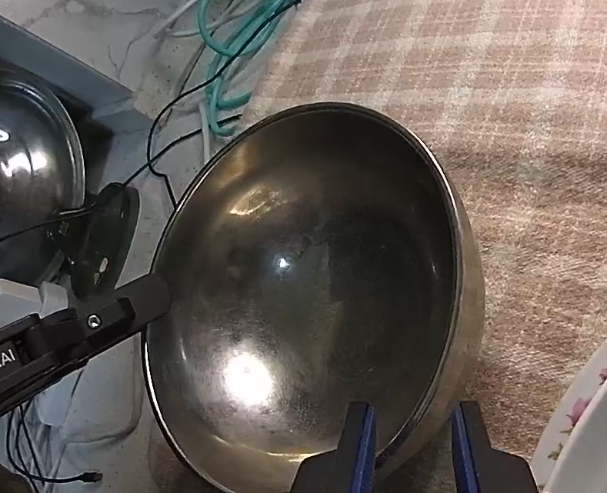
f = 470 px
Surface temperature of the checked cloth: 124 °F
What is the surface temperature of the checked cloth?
The checked cloth's surface temperature is 124 °F.
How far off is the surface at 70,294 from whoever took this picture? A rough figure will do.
~20 inches.
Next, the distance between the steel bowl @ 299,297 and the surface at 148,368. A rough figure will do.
~3 inches.
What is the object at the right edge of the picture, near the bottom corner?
A white dish with a floral pattern
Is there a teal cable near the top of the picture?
Yes, a coiled teal cable is near the top, left of the middle.
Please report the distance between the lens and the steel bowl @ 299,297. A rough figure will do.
~7 inches.
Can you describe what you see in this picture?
A shiny metal bowl is tilted between your gripper's jaws and another gripper-like arm on the left, with a plaid cloth, part of a floral dish, cables and another metal vessel around it.
